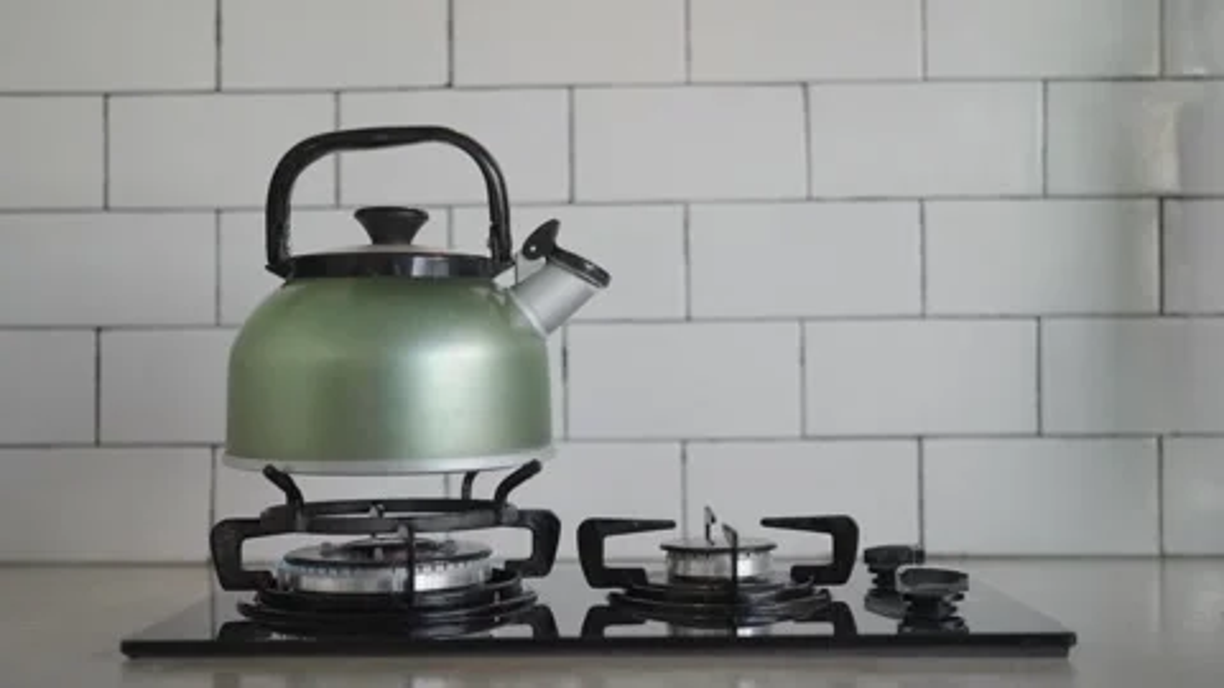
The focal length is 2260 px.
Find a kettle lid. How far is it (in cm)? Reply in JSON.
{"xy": [391, 250], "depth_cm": 156.9}
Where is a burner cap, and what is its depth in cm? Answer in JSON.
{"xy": [386, 566], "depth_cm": 152.1}
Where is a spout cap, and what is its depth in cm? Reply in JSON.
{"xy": [562, 256], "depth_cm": 161.8}
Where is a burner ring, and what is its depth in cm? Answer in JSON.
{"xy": [393, 610], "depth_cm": 149.8}
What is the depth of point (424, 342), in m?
1.524
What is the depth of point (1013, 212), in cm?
193.3
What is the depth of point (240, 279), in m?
1.944
